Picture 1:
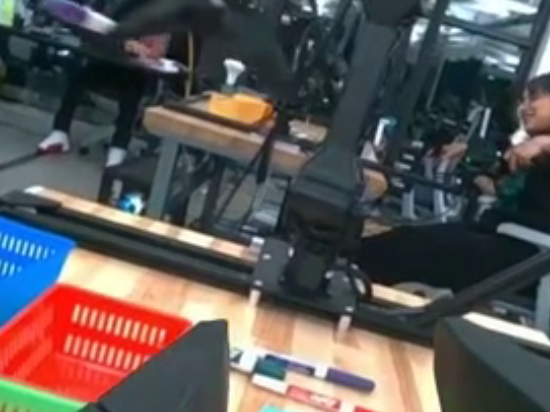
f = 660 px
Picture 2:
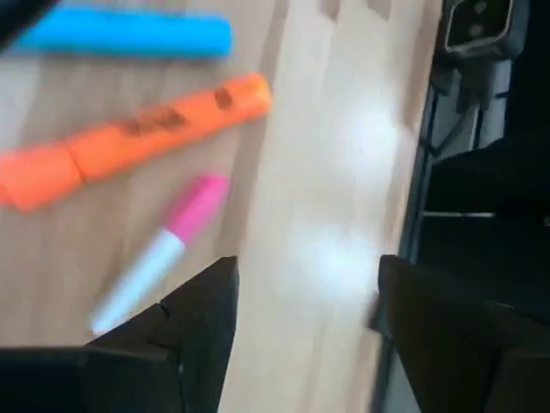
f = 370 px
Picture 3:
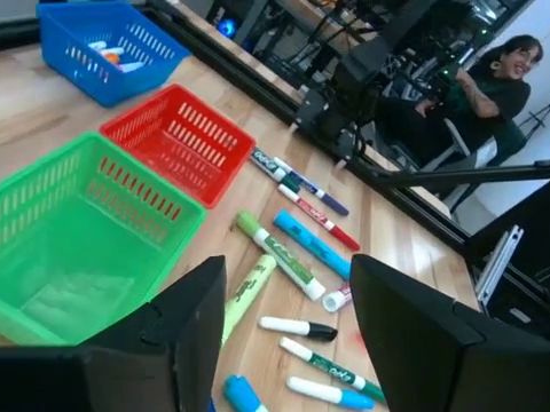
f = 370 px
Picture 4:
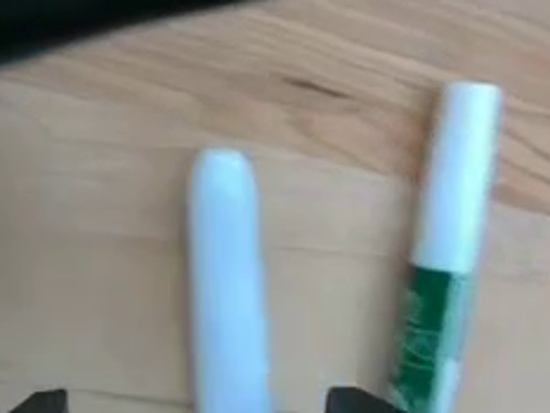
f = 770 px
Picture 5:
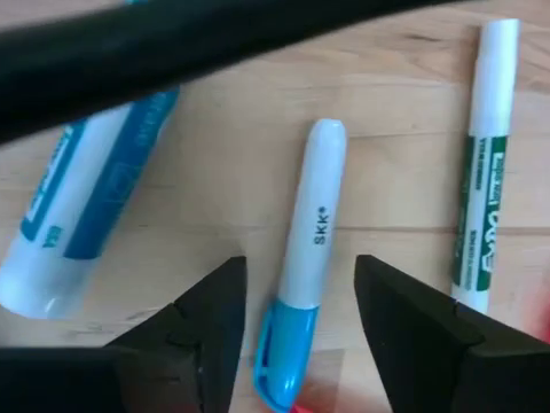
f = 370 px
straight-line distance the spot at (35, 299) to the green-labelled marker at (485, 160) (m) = 0.1
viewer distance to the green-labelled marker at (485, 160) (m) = 0.1
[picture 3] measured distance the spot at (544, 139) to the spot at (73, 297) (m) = 4.9
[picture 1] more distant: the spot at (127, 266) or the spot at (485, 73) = spot at (485, 73)
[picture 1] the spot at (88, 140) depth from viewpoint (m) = 4.4
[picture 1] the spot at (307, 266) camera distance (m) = 0.8
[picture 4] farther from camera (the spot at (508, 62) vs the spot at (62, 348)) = spot at (508, 62)
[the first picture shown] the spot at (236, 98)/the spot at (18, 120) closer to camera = spot at (236, 98)
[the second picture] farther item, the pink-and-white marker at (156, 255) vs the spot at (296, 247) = spot at (296, 247)
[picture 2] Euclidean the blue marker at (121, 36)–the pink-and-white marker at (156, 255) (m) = 0.1
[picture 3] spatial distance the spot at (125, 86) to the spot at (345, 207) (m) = 0.4
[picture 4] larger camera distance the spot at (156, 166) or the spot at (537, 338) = spot at (537, 338)
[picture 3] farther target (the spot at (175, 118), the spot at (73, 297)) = spot at (175, 118)
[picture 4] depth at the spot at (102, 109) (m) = 0.1
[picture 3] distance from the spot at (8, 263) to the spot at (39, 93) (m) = 0.2
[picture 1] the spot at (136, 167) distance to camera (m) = 2.7
